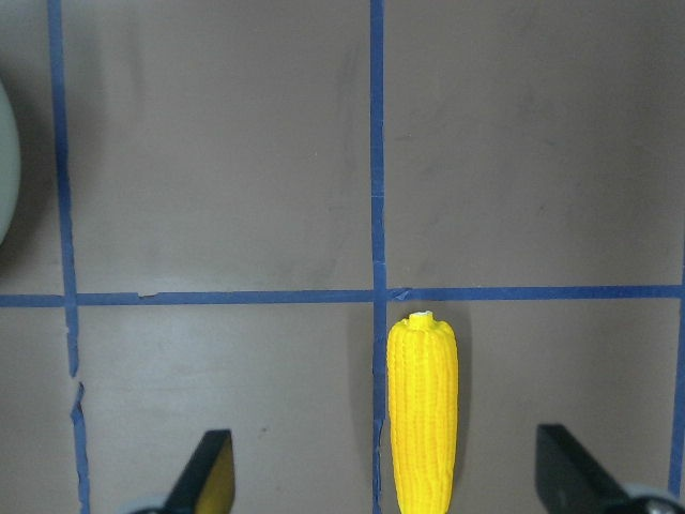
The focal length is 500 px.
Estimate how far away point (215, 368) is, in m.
0.394
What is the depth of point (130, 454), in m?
0.404
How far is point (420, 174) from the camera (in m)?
0.373
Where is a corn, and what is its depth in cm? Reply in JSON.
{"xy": [422, 343], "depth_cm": 34.5}
